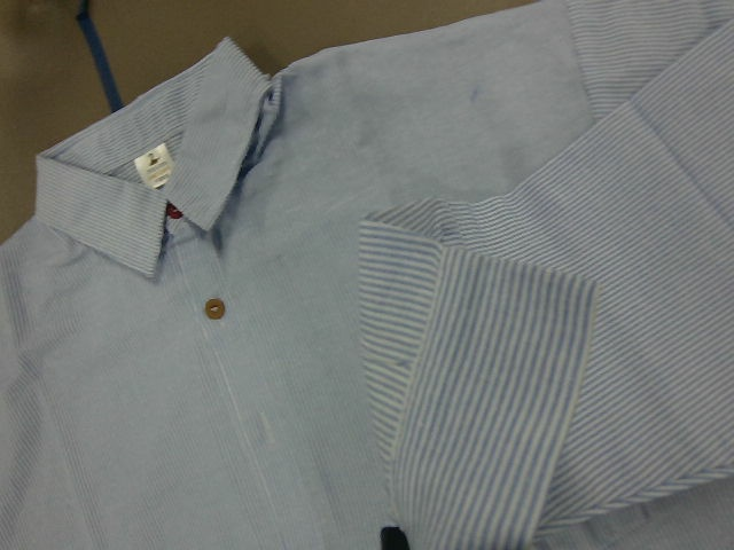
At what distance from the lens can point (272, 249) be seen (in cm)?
32.5

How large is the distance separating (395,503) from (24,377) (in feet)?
1.041

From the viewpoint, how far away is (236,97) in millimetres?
324

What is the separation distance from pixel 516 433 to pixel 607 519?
161mm

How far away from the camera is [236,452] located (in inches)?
12.89

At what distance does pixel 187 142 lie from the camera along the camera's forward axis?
33.9 centimetres

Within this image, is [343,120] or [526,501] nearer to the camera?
[526,501]

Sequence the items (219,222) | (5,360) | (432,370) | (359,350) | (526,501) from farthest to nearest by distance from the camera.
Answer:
1. (5,360)
2. (219,222)
3. (359,350)
4. (432,370)
5. (526,501)

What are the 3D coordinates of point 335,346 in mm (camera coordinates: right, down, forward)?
(-20, 44, 314)

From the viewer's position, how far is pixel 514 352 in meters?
0.173

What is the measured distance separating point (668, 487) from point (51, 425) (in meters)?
0.374

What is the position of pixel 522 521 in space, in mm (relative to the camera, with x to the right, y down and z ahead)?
(44, 71, 150)

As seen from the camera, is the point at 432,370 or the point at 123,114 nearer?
the point at 432,370

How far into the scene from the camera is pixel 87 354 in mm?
358

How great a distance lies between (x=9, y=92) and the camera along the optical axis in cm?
38.5

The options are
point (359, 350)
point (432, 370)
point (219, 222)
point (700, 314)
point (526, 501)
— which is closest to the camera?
point (526, 501)

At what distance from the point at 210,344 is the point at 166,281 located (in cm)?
5.2

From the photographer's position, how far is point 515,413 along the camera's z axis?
0.165 meters

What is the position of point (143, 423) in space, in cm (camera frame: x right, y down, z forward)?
(-14.5, 9.7, 34.3)

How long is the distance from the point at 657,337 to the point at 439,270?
0.136 meters

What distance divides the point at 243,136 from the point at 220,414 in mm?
172

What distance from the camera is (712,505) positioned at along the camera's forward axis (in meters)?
0.264

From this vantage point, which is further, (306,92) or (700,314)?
(306,92)
